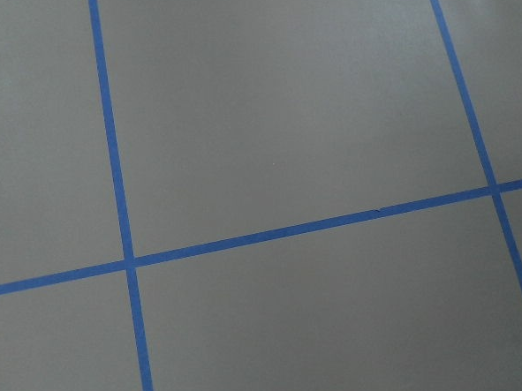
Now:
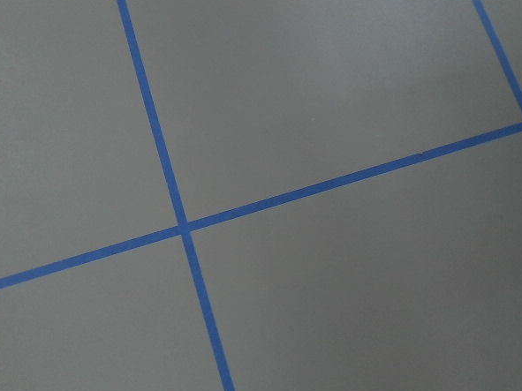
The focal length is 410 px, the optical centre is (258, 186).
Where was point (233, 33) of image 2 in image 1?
[203, 69]
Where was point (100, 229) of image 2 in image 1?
[45, 256]
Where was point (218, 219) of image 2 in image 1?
[165, 257]
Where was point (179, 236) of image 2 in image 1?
[124, 271]
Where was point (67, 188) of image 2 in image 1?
[17, 210]
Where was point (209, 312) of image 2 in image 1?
[145, 351]
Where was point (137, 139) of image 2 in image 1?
[93, 167]
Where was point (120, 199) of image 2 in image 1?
[69, 227]
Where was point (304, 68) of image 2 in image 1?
[270, 111]
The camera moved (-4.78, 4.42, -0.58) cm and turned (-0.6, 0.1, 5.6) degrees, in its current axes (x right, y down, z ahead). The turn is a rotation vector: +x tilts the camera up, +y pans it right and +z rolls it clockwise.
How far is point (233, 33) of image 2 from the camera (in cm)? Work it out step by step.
In image 1: (203, 69)
Lens distortion: small
With the camera's turn undone = (203, 69) rotated by (0.6, -0.1, -5.6) degrees = (191, 70)
Shift in x = 191 - 233 = -42 px
Pixels from centre = 191 - 258 = -67 px
Depth = (focal length * move right - pixels from centre * move ahead) / shift = (410 * (-4.78) - (-67) * (-0.58)) / (-42) = (-1959.8 - 38.86) / (-42) = -1998.66 / (-42) = 47.6 cm
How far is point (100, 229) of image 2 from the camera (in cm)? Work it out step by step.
In image 1: (45, 256)
Lens distortion: small
With the camera's turn undone = (45, 256) rotated by (0.6, -0.1, -5.6) degrees = (52, 272)
Shift in x = 52 - 100 = -48 px
Pixels from centre = 52 - 258 = -206 px
Depth = (focal length * move right - pixels from centre * move ahead) / shift = (410 * (-4.78) - (-206) * (-0.58)) / (-48) = (-1959.8 - 119.48) / (-48) = -2079.28 / (-48) = 43.3 cm
